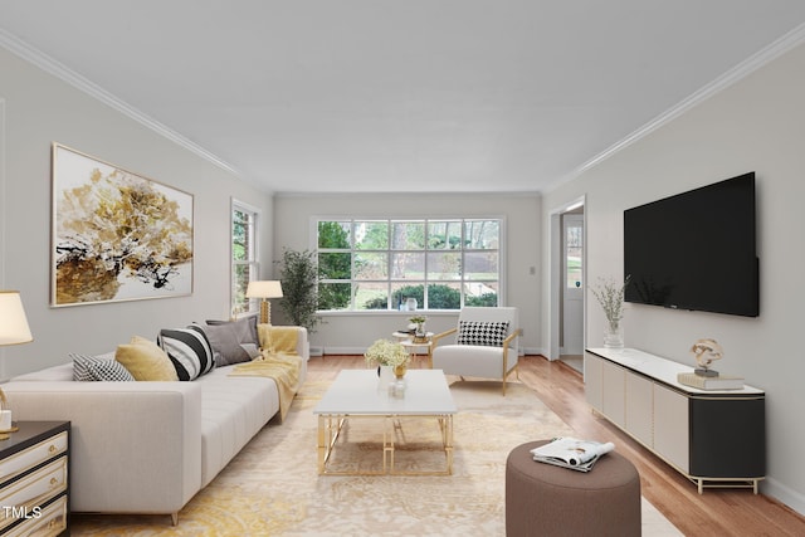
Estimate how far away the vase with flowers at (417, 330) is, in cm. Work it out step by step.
Endpoints: (417, 315), (418, 342)
Physical span: about 31.7 cm
Span in the image = sqrt((418 - 417)^2 + (342 - 315)^2) = 27 px
Focal length: about 520 px
Distance from the camera = focal length * physical span / span in the image = 520 * 31.7 / 27 = 610.5 cm
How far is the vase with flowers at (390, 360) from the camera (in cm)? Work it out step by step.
Endpoints: (364, 355), (410, 355)
Physical span: about 32.6 cm
Span in the image = 410 - 364 = 46 px
Distance from the camera = focal length * physical span / span in the image = 520 * 32.6 / 46 = 368.5 cm
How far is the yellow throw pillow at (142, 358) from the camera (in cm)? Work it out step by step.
Endpoints: (133, 336), (177, 381)
Physical span: about 38.2 cm
Span in the image = sqrt((177 - 133)^2 + (381 - 336)^2) = 63 px
Distance from the camera = focal length * physical span / span in the image = 520 * 38.2 / 63 = 315.3 cm
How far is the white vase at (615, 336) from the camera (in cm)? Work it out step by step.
Endpoints: (614, 323), (614, 348)
Physical span: about 22.3 cm
Span in the image = 348 - 323 = 25 px
Distance from the camera = focal length * physical span / span in the image = 520 * 22.3 / 25 = 463.8 cm
